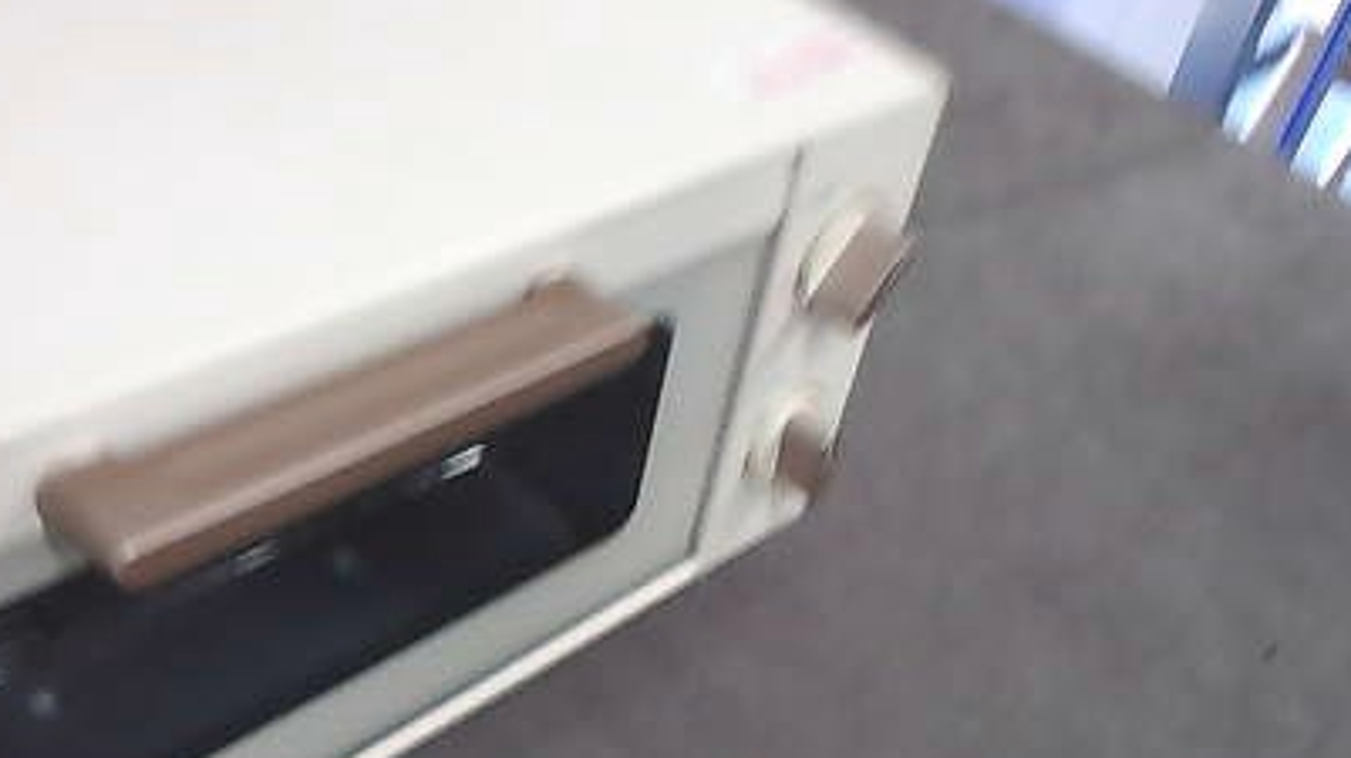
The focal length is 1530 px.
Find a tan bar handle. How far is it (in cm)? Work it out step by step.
Pixel: (348, 426)
Edge pixels: (64, 543), (639, 313)
Apparent size = sqrt((639 - 64)^2 + (543 - 313)^2) = 619 px
True size: about 13.5 cm
Depth = focal length * true size / apparent size = 1530 * 13.5 / 619 = 33.4 cm
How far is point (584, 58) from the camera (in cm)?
40.3
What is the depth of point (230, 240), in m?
0.324
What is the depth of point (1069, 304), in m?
0.745
